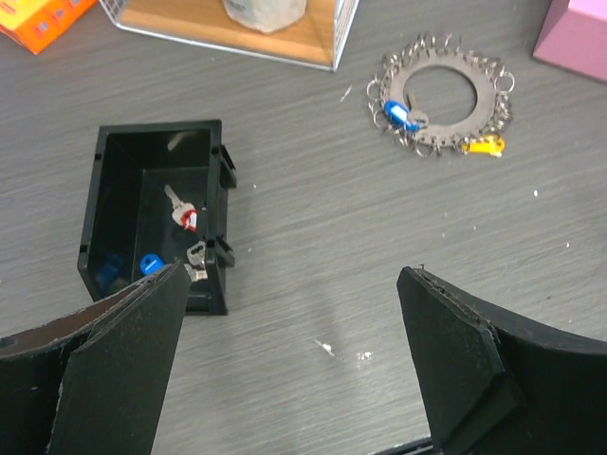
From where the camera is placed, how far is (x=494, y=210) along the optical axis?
39.4cm

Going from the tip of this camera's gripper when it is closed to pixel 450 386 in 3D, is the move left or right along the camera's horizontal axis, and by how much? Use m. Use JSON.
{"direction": "right", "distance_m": 0.045}

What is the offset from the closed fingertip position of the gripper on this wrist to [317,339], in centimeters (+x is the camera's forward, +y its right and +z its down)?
(21.3, 1.6, 8.9)

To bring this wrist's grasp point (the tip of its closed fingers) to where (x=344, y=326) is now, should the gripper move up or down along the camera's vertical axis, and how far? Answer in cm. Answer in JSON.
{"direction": "down", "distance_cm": 7.7}

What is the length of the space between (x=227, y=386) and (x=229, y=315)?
0.067m

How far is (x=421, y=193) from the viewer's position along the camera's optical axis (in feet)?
1.322

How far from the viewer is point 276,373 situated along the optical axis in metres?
0.354

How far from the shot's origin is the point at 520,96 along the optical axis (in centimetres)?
43.5

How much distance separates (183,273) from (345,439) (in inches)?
10.71

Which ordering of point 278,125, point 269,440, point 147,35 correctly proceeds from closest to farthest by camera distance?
1. point 269,440
2. point 278,125
3. point 147,35

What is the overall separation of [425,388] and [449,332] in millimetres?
38

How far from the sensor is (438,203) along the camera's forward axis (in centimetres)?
39.9

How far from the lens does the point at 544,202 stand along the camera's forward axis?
1.296 ft

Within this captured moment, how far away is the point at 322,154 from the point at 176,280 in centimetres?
31.2

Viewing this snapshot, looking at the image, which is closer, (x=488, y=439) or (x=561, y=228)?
(x=488, y=439)

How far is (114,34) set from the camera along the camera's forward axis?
486 mm

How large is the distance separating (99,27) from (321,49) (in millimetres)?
301

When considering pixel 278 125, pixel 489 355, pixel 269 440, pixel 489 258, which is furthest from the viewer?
pixel 278 125

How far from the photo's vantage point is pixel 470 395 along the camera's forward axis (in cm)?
9.3

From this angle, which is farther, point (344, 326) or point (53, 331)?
point (344, 326)

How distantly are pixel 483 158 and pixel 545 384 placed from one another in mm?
396

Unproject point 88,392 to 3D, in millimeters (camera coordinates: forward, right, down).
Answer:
(80, -47, 35)

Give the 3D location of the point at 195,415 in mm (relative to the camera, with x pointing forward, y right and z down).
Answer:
(346, -102, 174)

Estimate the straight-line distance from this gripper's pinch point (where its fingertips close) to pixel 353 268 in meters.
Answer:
0.239

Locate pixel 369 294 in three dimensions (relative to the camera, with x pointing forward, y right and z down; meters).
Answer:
(0.373, 0.065, 0.065)

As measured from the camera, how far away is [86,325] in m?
0.086

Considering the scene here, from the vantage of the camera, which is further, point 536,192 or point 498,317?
point 536,192
